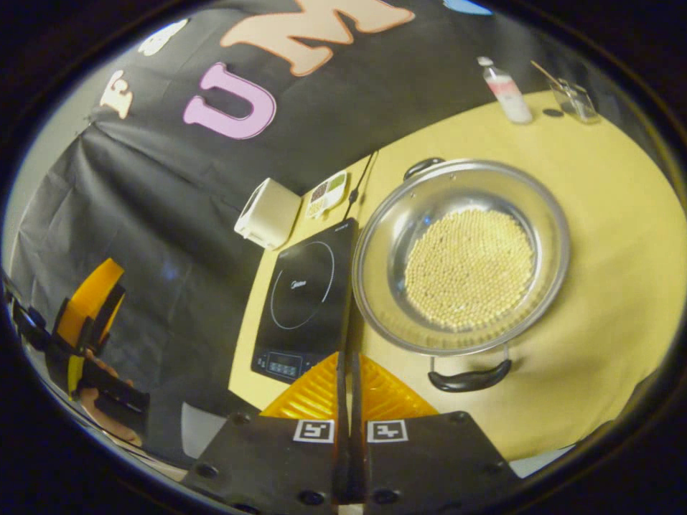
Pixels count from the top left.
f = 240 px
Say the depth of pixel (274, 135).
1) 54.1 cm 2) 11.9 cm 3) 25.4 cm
1) 54.1 cm
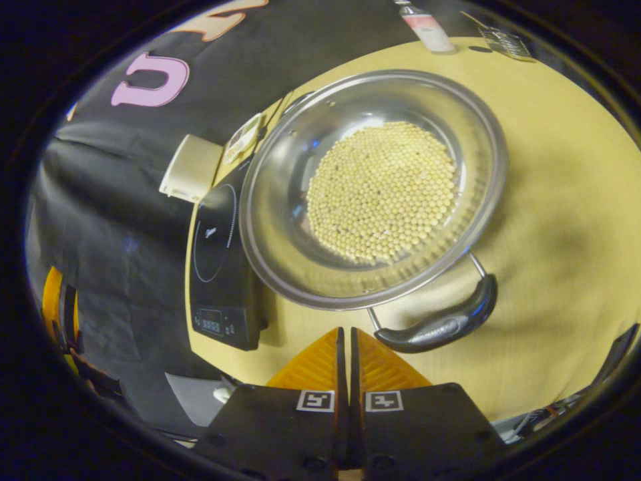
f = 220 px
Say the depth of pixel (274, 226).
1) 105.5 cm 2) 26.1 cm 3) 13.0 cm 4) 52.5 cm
2) 26.1 cm
